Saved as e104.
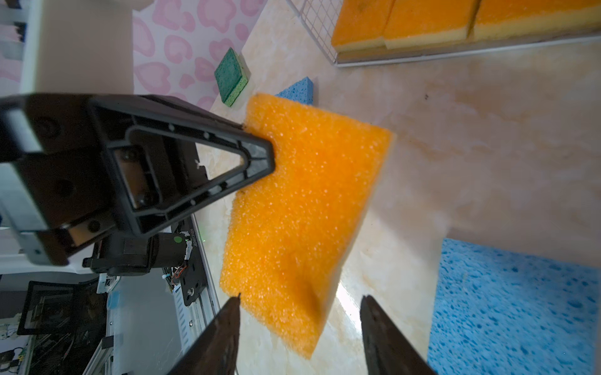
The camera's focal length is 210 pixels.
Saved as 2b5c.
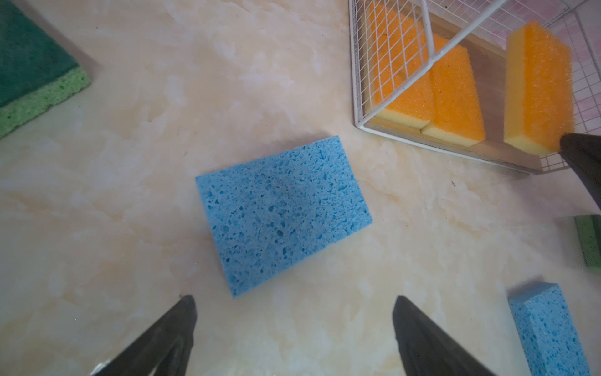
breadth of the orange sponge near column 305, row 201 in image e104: 6.5 cm
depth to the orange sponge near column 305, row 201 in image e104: 9.8 cm
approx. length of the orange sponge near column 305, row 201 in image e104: 11.1 cm
